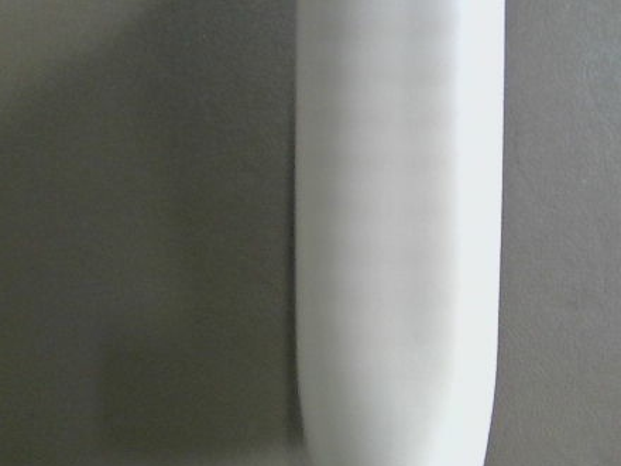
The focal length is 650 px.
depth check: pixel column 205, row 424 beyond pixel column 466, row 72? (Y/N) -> Y
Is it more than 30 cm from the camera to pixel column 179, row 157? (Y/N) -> N
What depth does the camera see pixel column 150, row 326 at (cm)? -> approx. 19.0 cm
